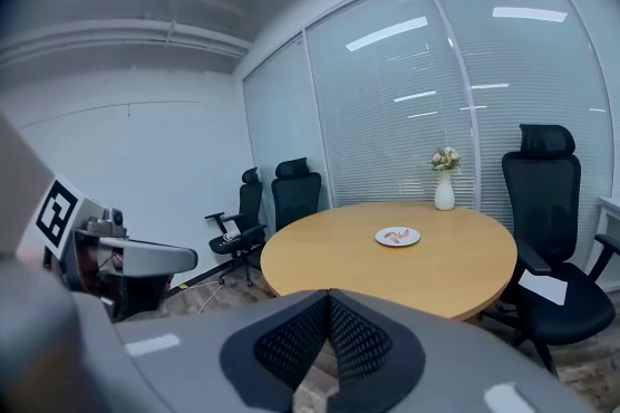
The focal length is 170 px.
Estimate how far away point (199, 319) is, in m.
0.047
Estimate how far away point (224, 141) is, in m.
1.788
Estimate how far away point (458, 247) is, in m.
0.411
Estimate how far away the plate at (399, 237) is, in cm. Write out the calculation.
Physical size ~ 14.9 cm
Edges: (375, 237), (419, 237)
Size in pixels = 419 - 375 = 44 px
Distance from the camera = focal length * physical size / size in pixels = 170 * 14.9 / 44 = 57.6 cm
